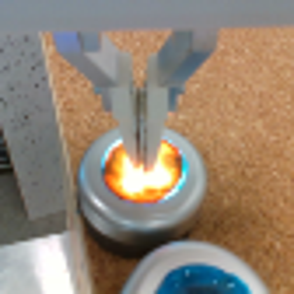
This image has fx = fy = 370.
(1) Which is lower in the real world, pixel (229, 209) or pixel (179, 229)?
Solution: pixel (229, 209)
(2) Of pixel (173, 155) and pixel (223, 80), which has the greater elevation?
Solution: pixel (173, 155)
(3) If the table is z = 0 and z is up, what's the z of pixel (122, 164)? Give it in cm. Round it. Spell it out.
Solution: four centimetres
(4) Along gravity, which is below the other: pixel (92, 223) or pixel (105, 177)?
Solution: pixel (92, 223)
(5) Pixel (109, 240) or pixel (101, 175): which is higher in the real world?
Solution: pixel (101, 175)
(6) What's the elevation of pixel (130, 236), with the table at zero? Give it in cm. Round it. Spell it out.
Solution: three centimetres
